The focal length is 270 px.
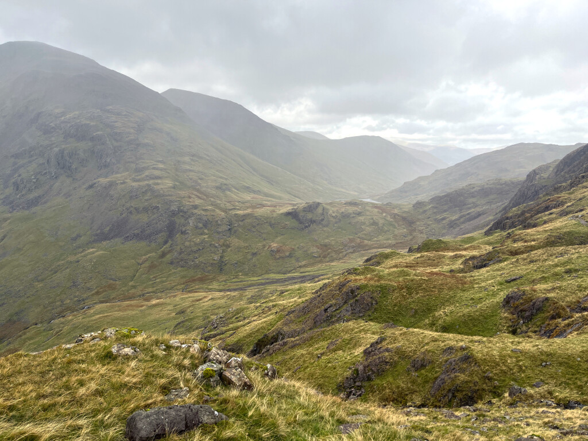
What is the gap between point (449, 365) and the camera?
24094 millimetres

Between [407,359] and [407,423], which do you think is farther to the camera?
[407,359]

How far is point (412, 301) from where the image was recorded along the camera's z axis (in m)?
41.3

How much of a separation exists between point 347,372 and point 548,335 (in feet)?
65.9

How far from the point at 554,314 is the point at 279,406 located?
1286 inches

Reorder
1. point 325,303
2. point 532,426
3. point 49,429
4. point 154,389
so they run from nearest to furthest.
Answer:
point 49,429 → point 154,389 → point 532,426 → point 325,303

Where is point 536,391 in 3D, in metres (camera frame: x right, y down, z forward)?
(17.44, 12.35, 19.11)

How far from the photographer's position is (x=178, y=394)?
34.0 ft

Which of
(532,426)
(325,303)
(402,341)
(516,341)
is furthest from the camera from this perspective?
(325,303)

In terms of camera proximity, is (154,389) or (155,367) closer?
(154,389)

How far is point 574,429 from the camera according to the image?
45.1ft

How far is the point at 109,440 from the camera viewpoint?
23.8 ft

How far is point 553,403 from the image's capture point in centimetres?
1766

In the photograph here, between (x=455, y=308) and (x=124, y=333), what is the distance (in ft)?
128

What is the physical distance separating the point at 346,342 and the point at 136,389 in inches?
1229

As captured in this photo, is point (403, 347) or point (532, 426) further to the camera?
point (403, 347)

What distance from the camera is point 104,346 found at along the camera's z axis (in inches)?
531

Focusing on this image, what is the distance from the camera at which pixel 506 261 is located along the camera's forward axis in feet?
159

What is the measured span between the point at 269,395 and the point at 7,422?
8.76 m

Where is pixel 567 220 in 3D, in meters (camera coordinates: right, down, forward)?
(62.72, 0.07, 60.91)

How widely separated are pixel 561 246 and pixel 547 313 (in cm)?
3069

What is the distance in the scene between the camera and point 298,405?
460 inches

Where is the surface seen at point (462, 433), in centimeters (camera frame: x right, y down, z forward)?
(811, 1026, 1276)
